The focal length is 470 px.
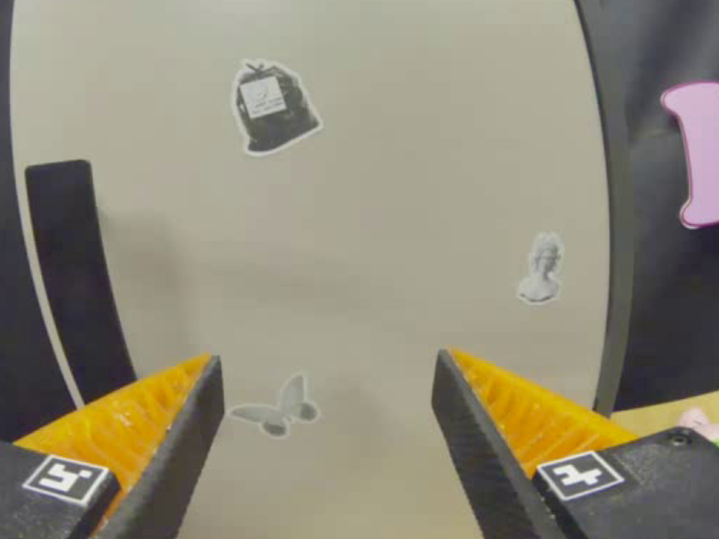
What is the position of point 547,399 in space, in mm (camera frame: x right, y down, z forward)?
(55, 46, 122)

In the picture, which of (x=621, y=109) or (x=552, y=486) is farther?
(x=621, y=109)

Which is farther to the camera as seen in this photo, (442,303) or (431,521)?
(431,521)

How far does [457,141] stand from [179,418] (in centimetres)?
22.8

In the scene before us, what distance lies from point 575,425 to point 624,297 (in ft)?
0.815

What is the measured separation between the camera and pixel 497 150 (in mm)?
267

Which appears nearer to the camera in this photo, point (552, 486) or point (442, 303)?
point (552, 486)

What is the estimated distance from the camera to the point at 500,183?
27.4 cm

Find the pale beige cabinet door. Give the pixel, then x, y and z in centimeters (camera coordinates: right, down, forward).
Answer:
(314,158), at (-2.6, -7.2, 25.6)

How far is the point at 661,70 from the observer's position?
596mm

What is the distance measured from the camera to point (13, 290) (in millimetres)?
726

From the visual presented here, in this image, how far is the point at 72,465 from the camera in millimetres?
76

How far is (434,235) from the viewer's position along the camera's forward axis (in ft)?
0.914

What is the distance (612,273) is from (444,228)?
5.58 inches

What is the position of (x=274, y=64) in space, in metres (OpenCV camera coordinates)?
(-0.049, -0.134, 0.237)

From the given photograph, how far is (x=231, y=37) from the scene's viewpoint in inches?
9.04

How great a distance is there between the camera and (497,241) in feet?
0.934

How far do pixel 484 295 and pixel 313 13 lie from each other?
230 mm
